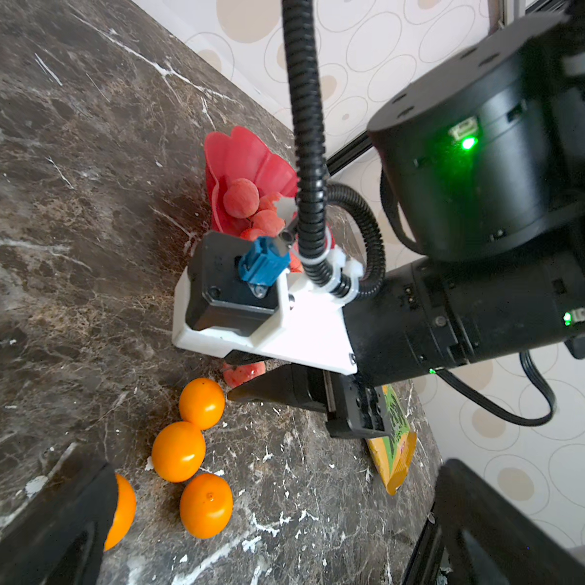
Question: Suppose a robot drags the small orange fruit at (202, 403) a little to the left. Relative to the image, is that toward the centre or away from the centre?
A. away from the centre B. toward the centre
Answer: A.

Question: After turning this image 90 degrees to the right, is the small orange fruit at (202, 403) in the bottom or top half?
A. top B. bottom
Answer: A.

